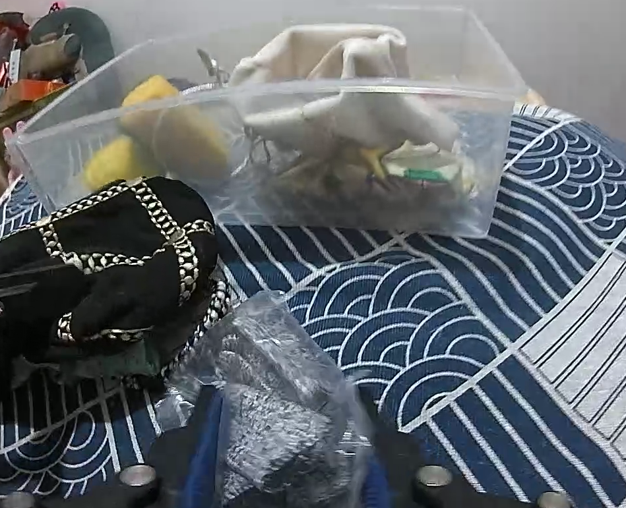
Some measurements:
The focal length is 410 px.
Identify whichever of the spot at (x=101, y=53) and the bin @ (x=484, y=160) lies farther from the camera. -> the spot at (x=101, y=53)
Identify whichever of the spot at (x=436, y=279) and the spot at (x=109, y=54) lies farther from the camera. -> the spot at (x=109, y=54)
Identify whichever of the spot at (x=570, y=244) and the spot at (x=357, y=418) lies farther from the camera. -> the spot at (x=570, y=244)
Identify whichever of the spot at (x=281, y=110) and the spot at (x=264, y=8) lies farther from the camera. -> the spot at (x=264, y=8)
